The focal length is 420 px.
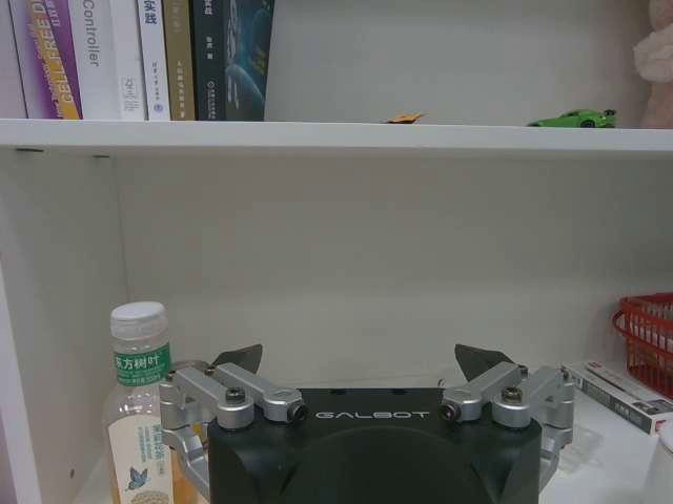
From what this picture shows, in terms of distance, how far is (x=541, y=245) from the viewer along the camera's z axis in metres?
0.619

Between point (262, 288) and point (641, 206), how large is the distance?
23.17 inches

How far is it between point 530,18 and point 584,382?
0.509m

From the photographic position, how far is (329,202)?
564 millimetres

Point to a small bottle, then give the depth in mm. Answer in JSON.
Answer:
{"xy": [140, 420], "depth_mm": 310}

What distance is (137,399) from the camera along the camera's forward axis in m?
0.313

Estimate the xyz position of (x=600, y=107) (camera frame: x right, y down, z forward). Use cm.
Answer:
(37.6, -21.4, 58.7)

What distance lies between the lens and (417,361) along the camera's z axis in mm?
629

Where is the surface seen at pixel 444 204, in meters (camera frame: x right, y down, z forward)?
(0.151, -0.075, 0.586)

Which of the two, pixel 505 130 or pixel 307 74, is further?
pixel 307 74

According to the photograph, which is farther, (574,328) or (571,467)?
(574,328)

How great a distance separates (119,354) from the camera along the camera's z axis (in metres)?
0.311

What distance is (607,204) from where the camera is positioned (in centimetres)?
62.3

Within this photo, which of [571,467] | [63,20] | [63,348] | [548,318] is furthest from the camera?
[548,318]

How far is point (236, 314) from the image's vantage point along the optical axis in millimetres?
575

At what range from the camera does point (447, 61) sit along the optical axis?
54.8cm

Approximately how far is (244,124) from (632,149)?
32.7 cm

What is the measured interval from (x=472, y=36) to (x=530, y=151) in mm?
270
